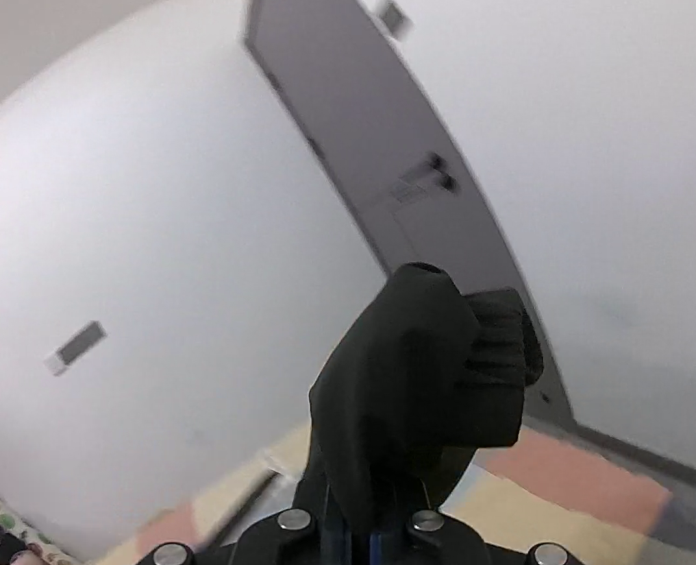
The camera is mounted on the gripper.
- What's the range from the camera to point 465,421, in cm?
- 11 cm
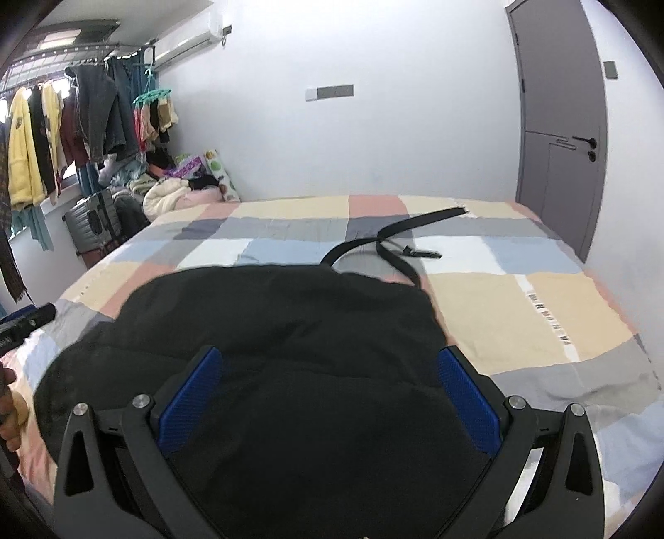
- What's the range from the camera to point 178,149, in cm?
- 184 cm
